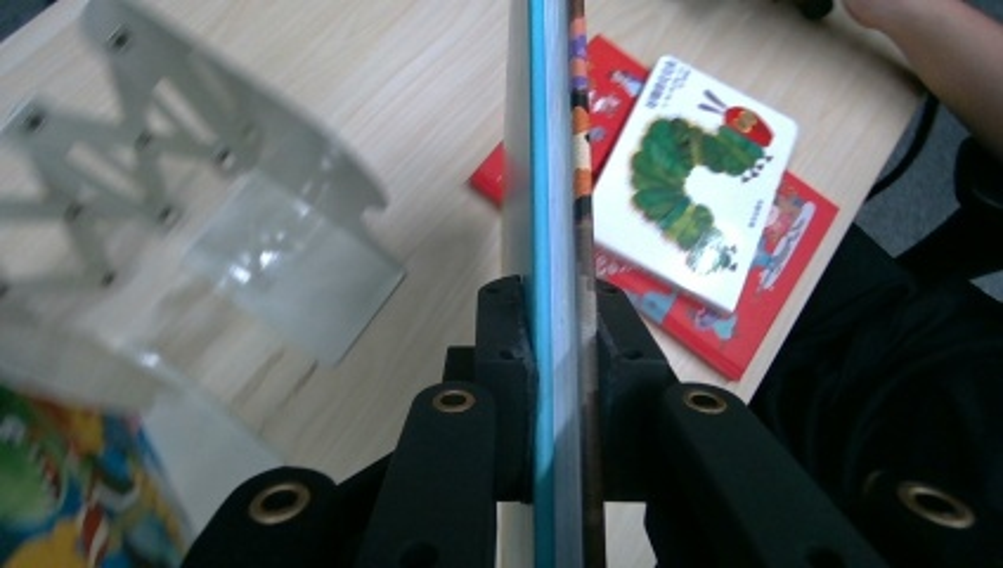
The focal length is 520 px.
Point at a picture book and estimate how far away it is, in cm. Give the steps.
Position in the image: (687, 183)
Edge pixels: (618, 144), (766, 218)
Apparent size = √((766 - 618)² + (218 - 144)²) = 165 px
Real size ≈ 12.5 cm
Depth = focal length · real size / apparent size = 520 · 12.5 / 165 = 39.4 cm
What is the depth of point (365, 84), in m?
0.404
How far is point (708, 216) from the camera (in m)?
0.381
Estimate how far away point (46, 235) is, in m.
0.349
